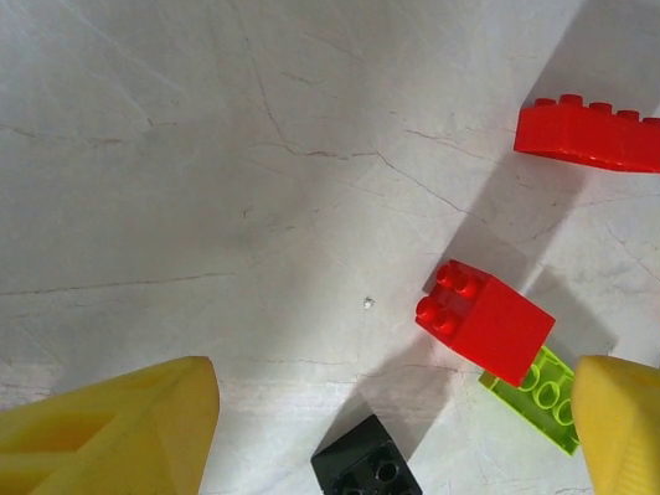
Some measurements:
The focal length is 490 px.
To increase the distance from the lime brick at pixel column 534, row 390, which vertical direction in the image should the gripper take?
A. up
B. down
A. up
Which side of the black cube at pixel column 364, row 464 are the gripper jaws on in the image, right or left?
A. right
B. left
A. right
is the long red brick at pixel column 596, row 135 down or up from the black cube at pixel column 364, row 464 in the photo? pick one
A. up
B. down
A. up
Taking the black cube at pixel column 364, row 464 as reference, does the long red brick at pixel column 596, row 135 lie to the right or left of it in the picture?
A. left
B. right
B. right
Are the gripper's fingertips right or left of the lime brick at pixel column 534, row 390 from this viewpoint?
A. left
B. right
A. left
